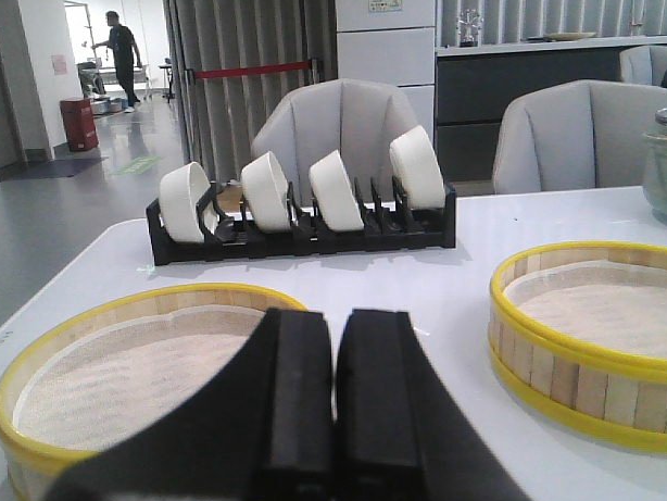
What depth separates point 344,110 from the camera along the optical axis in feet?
5.059

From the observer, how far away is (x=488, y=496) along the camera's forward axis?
0.068 metres

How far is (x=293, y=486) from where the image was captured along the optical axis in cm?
7.3

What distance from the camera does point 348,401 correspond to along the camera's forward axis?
86 millimetres

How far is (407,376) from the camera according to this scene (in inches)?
3.61

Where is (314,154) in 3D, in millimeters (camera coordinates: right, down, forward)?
(-56, -279, 1544)

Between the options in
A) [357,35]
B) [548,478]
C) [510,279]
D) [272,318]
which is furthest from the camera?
[357,35]

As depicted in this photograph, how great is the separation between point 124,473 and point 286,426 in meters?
0.024

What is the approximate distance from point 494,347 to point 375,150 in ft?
3.628

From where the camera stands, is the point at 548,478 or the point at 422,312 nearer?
the point at 548,478

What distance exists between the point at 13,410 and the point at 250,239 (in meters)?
0.381

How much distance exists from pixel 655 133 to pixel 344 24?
2.623 metres

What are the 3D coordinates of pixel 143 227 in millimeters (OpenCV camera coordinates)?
(-308, -37, 869)

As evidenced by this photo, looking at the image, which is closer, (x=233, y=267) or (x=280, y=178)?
(x=233, y=267)

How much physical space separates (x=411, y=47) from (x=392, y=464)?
324.7cm

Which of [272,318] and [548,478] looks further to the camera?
[548,478]

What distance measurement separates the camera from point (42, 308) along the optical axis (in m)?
0.611

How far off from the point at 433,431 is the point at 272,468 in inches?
0.94

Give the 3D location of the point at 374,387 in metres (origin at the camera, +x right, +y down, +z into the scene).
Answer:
(0.007, 0.022, 0.088)

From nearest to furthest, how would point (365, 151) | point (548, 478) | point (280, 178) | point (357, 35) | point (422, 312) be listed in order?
point (548, 478) < point (422, 312) < point (280, 178) < point (365, 151) < point (357, 35)

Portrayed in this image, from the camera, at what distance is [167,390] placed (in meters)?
0.410

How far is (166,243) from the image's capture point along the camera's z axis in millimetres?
709

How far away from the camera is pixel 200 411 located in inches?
3.11
